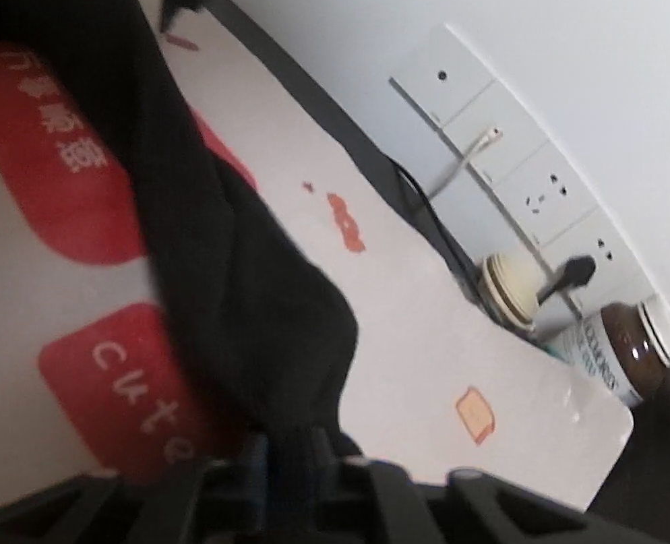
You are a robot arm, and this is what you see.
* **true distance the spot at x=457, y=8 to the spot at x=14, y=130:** 0.441 meters
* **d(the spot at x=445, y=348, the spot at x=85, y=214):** 0.282 meters
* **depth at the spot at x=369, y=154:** 0.521 meters
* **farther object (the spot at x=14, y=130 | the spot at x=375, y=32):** the spot at x=375, y=32
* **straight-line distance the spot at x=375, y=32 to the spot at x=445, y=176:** 0.182 meters
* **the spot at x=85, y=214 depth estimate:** 0.247 meters
